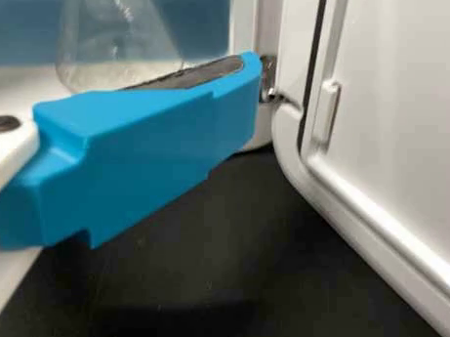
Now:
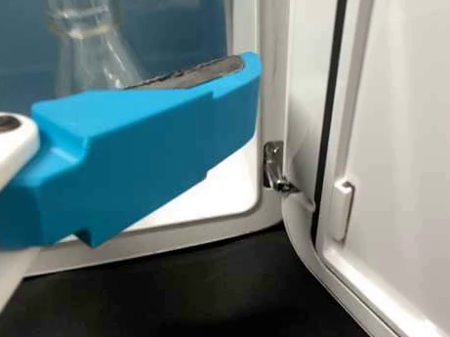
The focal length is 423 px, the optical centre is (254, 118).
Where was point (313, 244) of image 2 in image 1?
[299, 153]
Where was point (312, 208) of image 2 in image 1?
[300, 114]
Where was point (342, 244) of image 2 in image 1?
[325, 148]
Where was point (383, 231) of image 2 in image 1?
[364, 127]
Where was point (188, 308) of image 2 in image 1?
[177, 208]
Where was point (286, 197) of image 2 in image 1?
[276, 110]
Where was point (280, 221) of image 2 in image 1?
[270, 140]
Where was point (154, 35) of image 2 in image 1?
out of view
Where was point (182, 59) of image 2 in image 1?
[185, 2]
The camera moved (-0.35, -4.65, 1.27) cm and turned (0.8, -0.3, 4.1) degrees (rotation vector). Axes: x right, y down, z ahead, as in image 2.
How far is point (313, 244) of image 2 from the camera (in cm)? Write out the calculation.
Same point in image 1: (299, 153)
Lens distortion: small
Without the rotation = (299, 153) rotated by (-0.8, 0.3, -4.1) degrees = (304, 156)
Disparity in y = 156 − 244 = -88 px
Pixels from centre = 156 − 118 = 38 px
Depth = (focal length × move down − pixels from centre × move ahead) ÷ disparity = (423 × (-4.65) − 38 × 1.27) ÷ (-88) = (-1966.95 − 48.26) ÷ (-88) = -2015.21 ÷ (-88) = 22.9 cm
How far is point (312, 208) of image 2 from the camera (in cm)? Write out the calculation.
Same point in image 1: (300, 114)
Lens distortion: small
Without the rotation = (300, 114) rotated by (-0.8, 0.3, -4.1) degrees = (302, 117)
Disparity in y = 117 − 208 = -91 px
Pixels from centre = 117 − 118 = -1 px
Depth = (focal length × move down − pixels from centre × move ahead) ÷ disparity = (423 × (-4.65) − (-1) × 1.27) ÷ (-91) = (-1966.95 − (-1.27)) ÷ (-91) = -1965.68 ÷ (-91) = 21.6 cm
